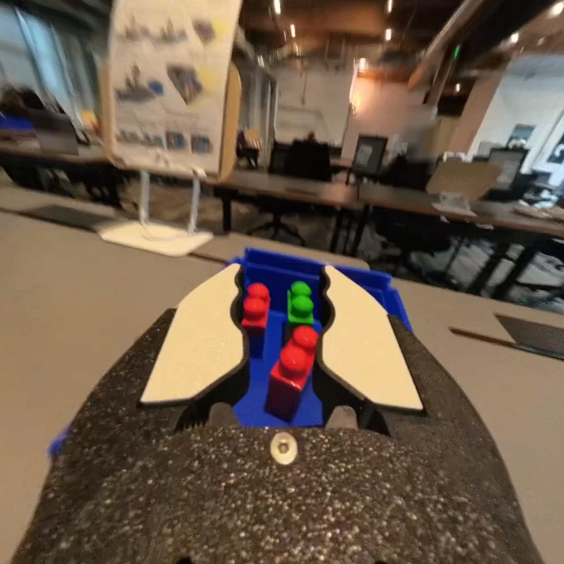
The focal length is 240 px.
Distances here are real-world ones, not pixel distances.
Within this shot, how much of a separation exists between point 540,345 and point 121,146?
3.205 feet

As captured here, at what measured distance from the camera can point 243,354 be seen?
0.073 m

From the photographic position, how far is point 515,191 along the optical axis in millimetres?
2240

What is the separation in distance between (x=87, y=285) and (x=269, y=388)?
371mm

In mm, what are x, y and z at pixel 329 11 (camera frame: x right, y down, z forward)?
(832, -4737, 4150)

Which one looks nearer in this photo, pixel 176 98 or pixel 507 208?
pixel 176 98

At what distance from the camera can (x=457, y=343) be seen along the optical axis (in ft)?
1.362

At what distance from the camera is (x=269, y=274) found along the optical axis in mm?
359

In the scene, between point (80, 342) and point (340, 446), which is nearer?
point (340, 446)

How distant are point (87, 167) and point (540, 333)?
10.988 ft

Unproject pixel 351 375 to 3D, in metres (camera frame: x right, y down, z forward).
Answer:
(0.020, 0.027, 0.067)

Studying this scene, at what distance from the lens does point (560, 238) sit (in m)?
1.428

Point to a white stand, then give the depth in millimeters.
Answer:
(171, 91), 508 millimeters

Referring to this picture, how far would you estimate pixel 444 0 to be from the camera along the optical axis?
3.364m

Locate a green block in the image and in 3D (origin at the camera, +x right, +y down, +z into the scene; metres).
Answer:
[300,302], at (0.023, 0.025, 0.289)

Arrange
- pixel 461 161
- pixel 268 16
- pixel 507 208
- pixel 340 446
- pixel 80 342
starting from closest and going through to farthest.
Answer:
1. pixel 340 446
2. pixel 80 342
3. pixel 461 161
4. pixel 507 208
5. pixel 268 16

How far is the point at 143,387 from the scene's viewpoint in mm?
63

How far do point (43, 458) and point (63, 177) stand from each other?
443.5cm

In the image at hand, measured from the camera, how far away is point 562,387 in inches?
14.05

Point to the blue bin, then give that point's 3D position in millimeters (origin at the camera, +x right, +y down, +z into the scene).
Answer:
(393,293), at (139, 14, 294)

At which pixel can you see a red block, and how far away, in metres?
(293, 366), 0.213 metres
